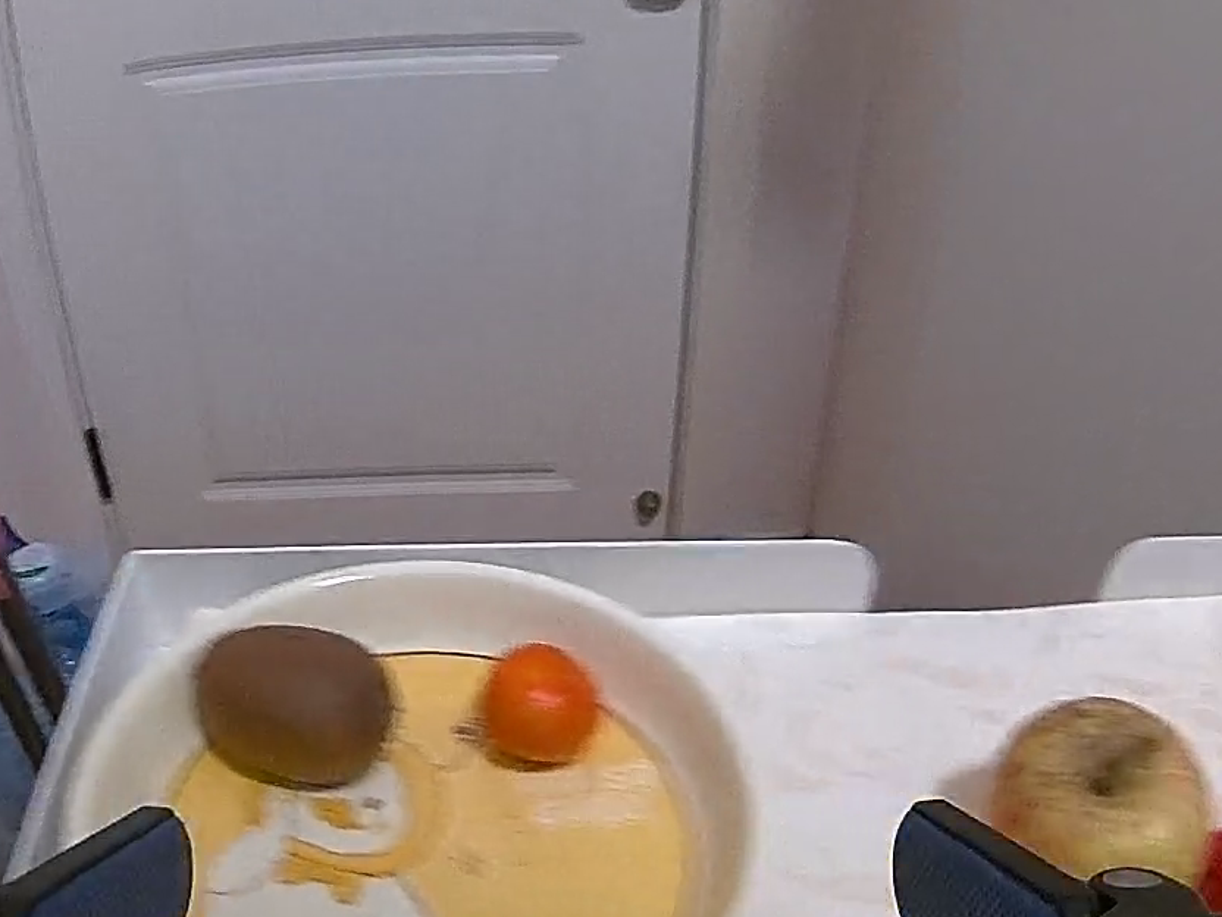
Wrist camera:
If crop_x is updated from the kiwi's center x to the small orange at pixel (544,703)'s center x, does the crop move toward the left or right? Right
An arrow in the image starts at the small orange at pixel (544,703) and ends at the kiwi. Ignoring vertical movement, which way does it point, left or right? Left
